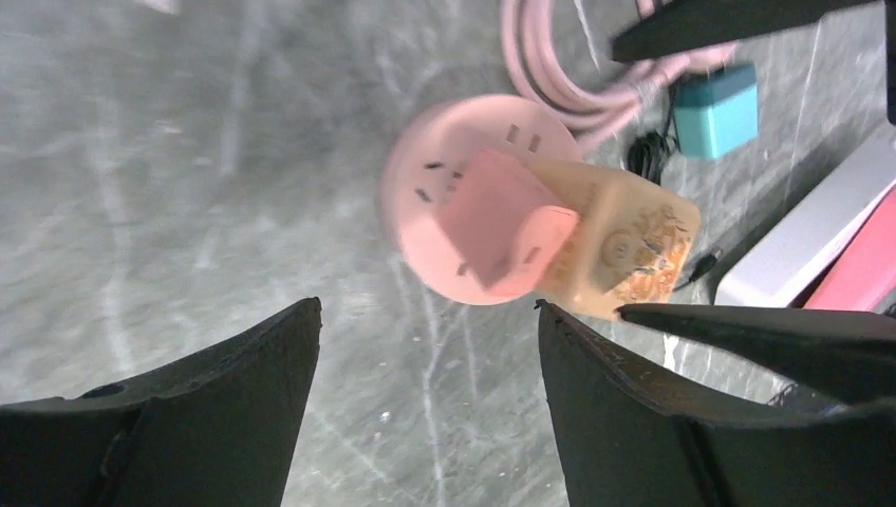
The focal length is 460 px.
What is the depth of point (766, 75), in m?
0.294
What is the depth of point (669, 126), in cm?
27.2
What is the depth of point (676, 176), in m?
0.290
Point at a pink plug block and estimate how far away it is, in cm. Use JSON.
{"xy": [505, 221], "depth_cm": 16.6}
